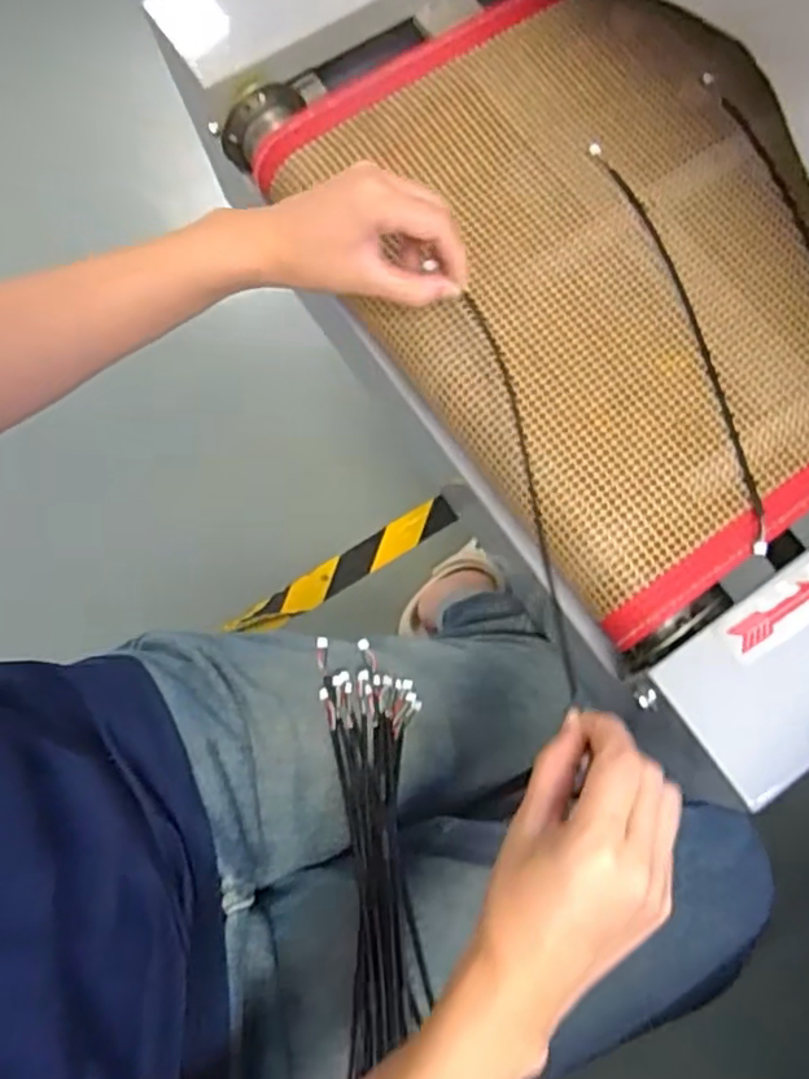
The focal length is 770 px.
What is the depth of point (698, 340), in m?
0.46
